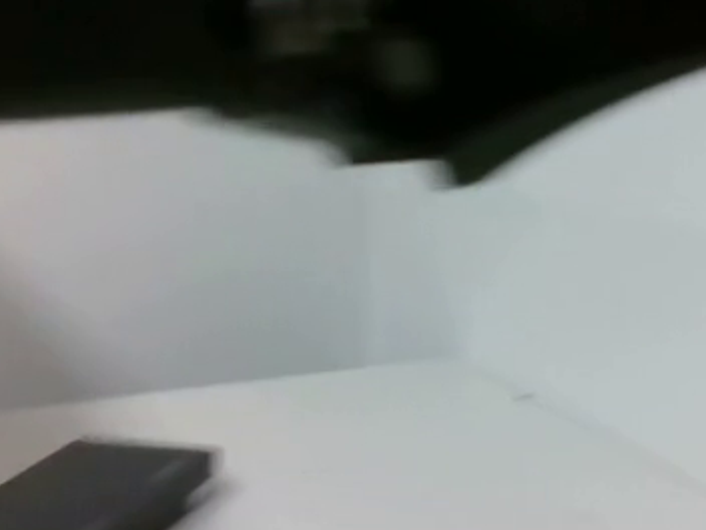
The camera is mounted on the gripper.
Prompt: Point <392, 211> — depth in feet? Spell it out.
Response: five feet

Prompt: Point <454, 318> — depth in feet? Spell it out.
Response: four feet

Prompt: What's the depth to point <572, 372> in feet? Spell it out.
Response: four feet

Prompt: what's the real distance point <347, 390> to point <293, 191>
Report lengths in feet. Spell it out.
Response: one foot

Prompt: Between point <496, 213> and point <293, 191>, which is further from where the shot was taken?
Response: point <293, 191>

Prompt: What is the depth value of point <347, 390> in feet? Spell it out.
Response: four feet

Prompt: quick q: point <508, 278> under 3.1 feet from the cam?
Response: no

